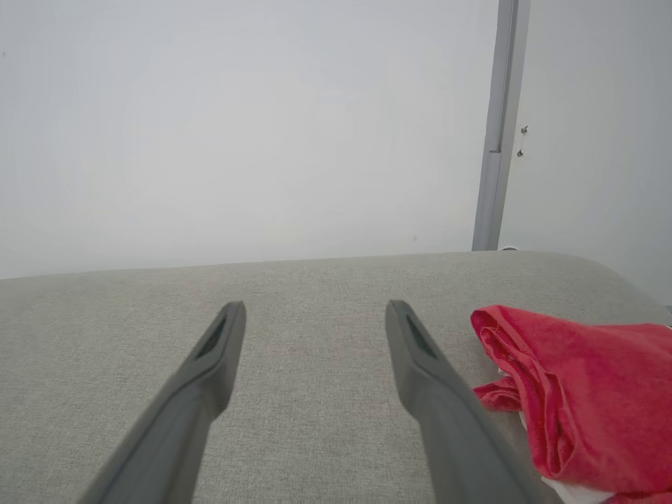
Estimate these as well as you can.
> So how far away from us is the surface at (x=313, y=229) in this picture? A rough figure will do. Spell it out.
Sixty-three centimetres.
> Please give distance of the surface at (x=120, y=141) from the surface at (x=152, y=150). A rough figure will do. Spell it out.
Six centimetres.
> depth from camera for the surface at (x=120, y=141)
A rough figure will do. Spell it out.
Fifty-five centimetres.
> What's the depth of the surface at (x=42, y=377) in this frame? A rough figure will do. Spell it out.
Thirty centimetres.
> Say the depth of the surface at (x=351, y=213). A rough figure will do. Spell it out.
Sixty-two centimetres.
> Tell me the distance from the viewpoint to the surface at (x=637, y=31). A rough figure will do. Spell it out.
Fifty-two centimetres.
